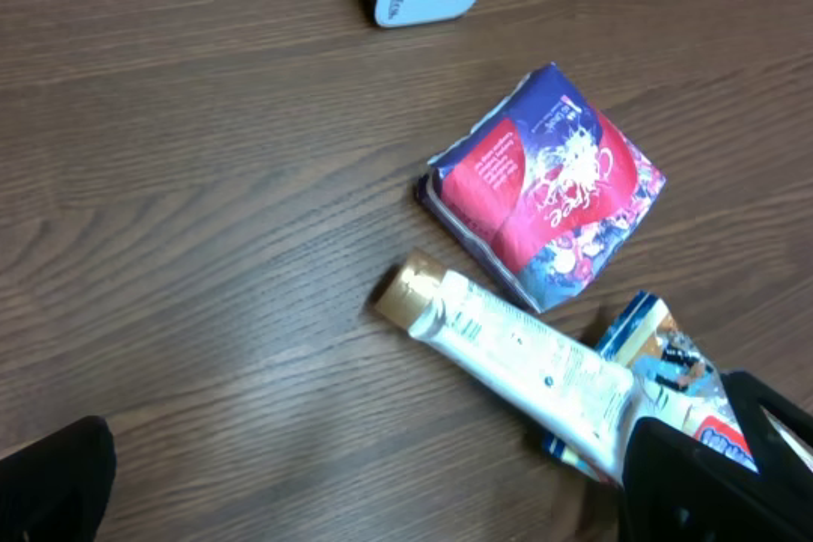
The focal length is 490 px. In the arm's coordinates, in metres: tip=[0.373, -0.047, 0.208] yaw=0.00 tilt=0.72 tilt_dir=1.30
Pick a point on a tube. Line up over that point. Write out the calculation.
Tube: pixel (580, 393)
Going straight down, the gripper lands at: (277, 406)
Offset right in the picture ≈ 0.178 m
Offset up in the picture ≈ 0.008 m
Picture right, in the arm's axes = (cos(yaw), sin(yaw)) = (cos(0.00), sin(0.00)) = (1.000, 0.000)
Picture up, in the arm's axes = (-sin(yaw), cos(yaw)) = (0.000, 1.000)
Move = offset right × picture right + offset up × picture up = 0.178 × (1.000, 0.000) + 0.008 × (0.000, 1.000) = (0.178, 0.008) m
New position = tip + move = (0.373, -0.047) + (0.178, 0.008) = (0.551, -0.039) m
Length of the move = √(0.178² + 0.008²) = 0.178 m
Lined up before the move (within 0.02 m)? 0.178 ≥ 0.02, so no
